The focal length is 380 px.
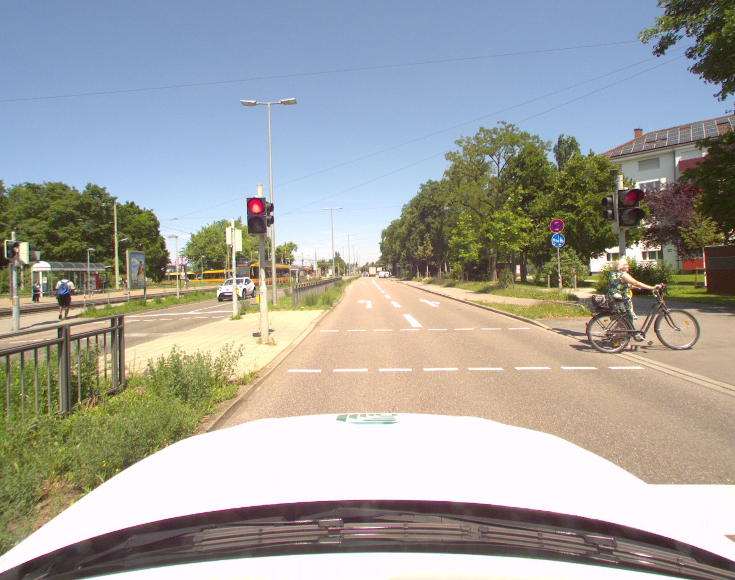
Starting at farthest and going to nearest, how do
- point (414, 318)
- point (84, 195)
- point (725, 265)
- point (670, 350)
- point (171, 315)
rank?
point (84, 195)
point (725, 265)
point (171, 315)
point (414, 318)
point (670, 350)

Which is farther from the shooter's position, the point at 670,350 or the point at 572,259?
the point at 572,259

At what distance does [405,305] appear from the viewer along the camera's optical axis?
1710 centimetres

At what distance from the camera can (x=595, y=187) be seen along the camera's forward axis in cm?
2696

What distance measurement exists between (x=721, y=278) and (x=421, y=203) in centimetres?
4430

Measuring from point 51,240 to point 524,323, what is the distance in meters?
66.2

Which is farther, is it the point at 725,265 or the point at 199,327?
the point at 725,265

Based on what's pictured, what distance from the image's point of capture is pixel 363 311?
47.6 ft

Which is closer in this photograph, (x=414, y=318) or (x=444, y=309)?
(x=414, y=318)

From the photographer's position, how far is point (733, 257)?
1832 centimetres

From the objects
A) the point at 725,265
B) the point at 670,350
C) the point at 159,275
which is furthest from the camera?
the point at 159,275

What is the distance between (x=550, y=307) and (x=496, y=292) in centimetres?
980

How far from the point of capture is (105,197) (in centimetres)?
5381

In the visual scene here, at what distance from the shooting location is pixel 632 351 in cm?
692

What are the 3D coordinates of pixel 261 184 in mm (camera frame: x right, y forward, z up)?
(-2236, 7805, 2204)

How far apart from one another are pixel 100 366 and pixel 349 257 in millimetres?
67133

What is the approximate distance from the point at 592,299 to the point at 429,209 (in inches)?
2094

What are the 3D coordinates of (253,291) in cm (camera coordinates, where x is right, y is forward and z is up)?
(-816, 2690, -8)

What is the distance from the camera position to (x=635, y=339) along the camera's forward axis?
6895 millimetres

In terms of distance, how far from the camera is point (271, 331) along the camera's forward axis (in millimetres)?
9562

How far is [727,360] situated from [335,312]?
1084 centimetres

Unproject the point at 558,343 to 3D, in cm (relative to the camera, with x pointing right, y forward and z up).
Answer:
(389, 785, -107)

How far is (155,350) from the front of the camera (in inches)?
283
